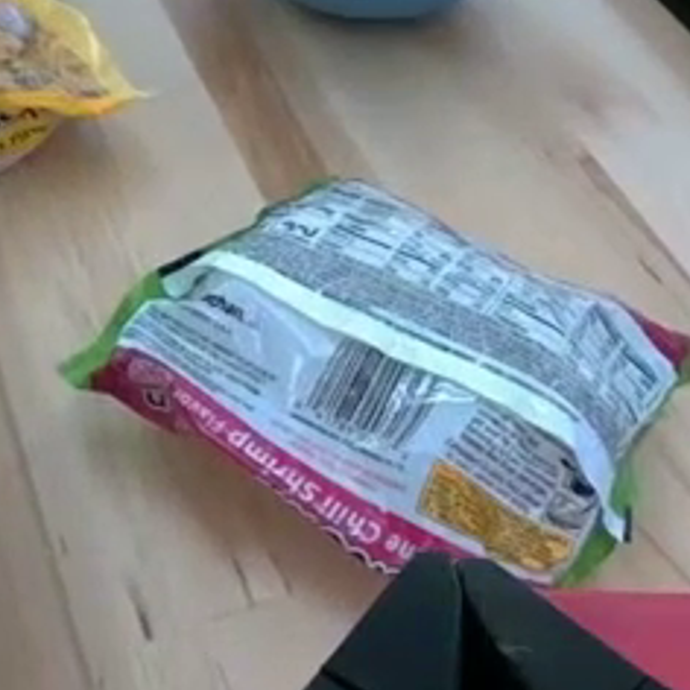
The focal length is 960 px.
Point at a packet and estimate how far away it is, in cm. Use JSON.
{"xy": [431, 387], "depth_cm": 23.7}
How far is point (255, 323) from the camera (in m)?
0.25
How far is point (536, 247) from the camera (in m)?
0.33
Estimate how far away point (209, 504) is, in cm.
25.7
